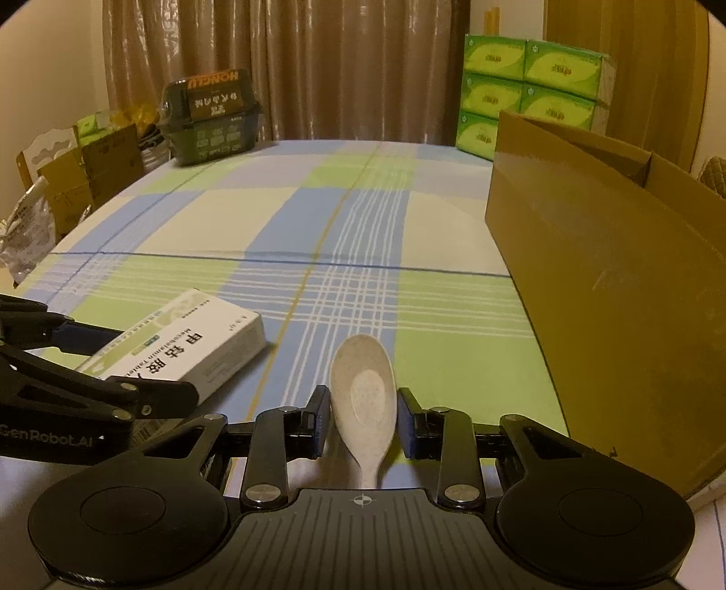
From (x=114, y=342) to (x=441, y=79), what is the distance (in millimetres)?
1452

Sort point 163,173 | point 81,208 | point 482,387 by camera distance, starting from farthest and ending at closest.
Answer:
point 81,208 → point 163,173 → point 482,387

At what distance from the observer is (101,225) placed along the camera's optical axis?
1.217ft

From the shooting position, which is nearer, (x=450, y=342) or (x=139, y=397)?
(x=139, y=397)

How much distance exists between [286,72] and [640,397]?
1.562 meters

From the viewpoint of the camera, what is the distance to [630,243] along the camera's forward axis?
108 mm

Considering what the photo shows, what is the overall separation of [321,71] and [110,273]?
1.324 meters

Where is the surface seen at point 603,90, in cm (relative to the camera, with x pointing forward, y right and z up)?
(32.9, 36.6, 33.9)

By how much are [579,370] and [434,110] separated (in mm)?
1407

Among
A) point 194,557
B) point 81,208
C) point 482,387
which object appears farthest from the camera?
point 81,208

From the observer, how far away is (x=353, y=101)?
1.262m

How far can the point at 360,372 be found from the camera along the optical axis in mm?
150

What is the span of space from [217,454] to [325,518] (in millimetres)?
37

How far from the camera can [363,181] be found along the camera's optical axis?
0.434m

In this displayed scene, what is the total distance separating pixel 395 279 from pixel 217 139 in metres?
0.487

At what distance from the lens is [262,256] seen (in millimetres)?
295

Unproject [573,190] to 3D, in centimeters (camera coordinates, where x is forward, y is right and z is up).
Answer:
(15.3, 11.8, 6.9)

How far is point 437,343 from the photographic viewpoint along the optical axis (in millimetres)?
216

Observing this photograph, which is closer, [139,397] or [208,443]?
[208,443]

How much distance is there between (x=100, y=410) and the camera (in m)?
0.088

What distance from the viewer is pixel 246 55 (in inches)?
42.11

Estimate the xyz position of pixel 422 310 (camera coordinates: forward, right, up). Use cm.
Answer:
(24.0, 4.3, 0.3)

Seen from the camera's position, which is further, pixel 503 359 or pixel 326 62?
pixel 326 62
